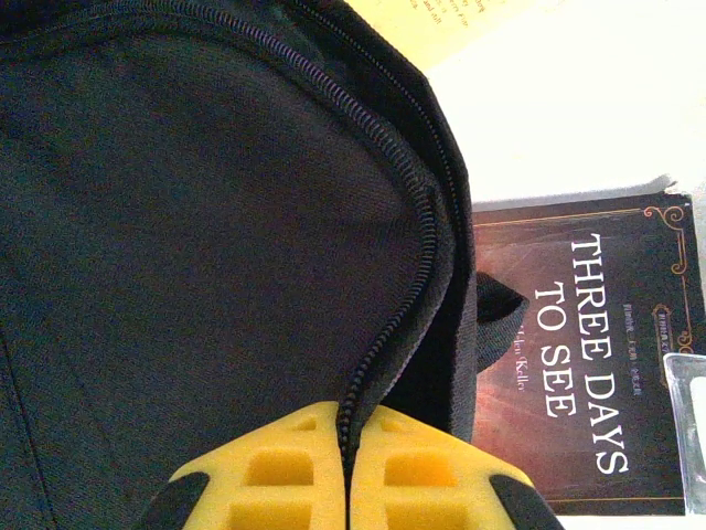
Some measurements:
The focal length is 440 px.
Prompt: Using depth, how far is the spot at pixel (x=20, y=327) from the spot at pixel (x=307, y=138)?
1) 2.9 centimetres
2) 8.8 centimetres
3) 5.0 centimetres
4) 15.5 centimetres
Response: 4)

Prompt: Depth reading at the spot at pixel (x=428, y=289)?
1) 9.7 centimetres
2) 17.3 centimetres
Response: 1)

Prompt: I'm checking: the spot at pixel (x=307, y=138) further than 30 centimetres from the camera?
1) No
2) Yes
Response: 1)

